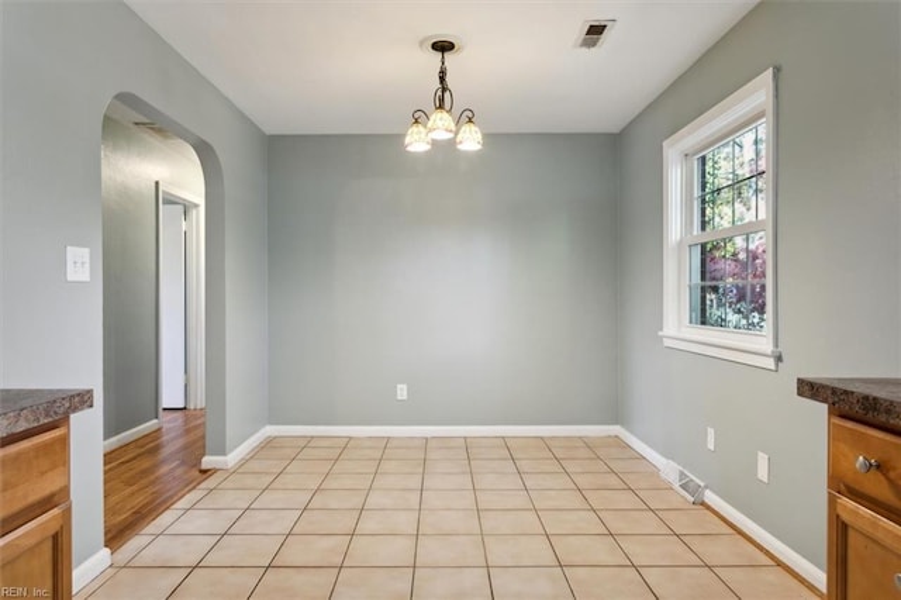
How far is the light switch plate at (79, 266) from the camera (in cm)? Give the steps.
Edges: (78, 246), (78, 282)
Actual size ≈ 13.9 cm
Size in the image = 282 − 246 = 36 px
Focal length ≈ 490 px
Depth = focal length × actual size / size in the image = 490 × 13.9 / 36 = 189.2 cm
